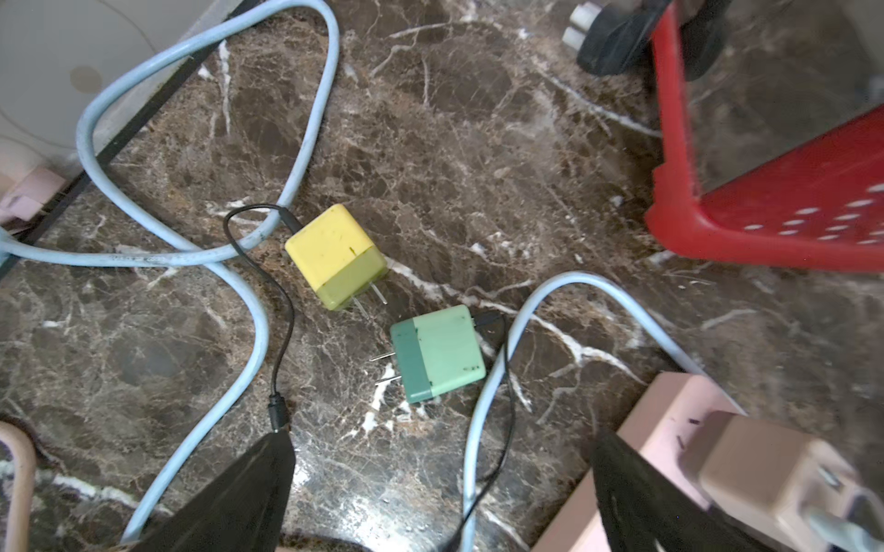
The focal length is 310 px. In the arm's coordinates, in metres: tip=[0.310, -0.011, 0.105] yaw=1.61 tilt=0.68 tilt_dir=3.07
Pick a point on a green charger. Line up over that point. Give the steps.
Green charger: pixel (438, 353)
Going straight down, the gripper lands at: (425, 405)
Error right in the picture ≈ 0.007 m
Error up in the picture ≈ 0.026 m
Picture right, in the arm's axes = (cos(yaw), sin(yaw)) = (cos(1.61), sin(1.61)) = (-0.039, 0.999)
Picture up, in the arm's axes = (-sin(yaw), cos(yaw)) = (-0.999, -0.039)
Move = error right × picture right + error up × picture up = 0.007 × (-0.039, 0.999) + 0.026 × (-0.999, -0.039) = (-0.026, 0.006) m
Target = tip + move = (0.310, -0.011) + (-0.026, 0.006) = (0.284, -0.005) m
Length of the move = √((-0.026)² + 0.006²) = 0.027 m
Lined up before the move (within 0.02 m)? 0.027 ≥ 0.02, so no
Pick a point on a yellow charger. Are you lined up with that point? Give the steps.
Yellow charger: pixel (335, 255)
Going straight down, the gripper lands at: (425, 405)
Error right in the picture ≈ -0.051 m
Error up in the picture ≈ 0.076 m
Picture right, in the arm's axes = (cos(yaw), sin(yaw)) = (cos(1.61), sin(1.61)) = (-0.039, 0.999)
Picture up, in the arm's axes = (-sin(yaw), cos(yaw)) = (-0.999, -0.039)
Move = error right × picture right + error up × picture up = -0.051 × (-0.039, 0.999) + 0.076 × (-0.999, -0.039) = (-0.074, -0.054) m
Target = tip + move = (0.310, -0.011) + (-0.074, -0.054) = (0.236, -0.065) m
Length of the move = √((-0.074)² + (-0.054)²) = 0.092 m
Lined up (within 0.02 m)? 0.092 ≥ 0.02, so no
